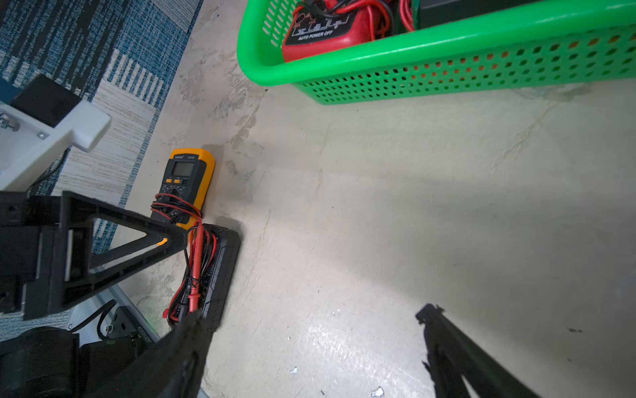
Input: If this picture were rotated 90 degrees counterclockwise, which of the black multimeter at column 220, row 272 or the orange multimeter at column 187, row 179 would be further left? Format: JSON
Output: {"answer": "the orange multimeter"}
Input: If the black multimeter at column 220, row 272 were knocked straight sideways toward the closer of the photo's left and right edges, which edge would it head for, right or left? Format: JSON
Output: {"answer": "left"}
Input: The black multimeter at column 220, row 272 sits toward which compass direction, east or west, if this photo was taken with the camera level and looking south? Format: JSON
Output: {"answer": "east"}
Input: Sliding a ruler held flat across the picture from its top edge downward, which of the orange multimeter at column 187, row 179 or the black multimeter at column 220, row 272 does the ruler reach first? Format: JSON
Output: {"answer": "the orange multimeter"}
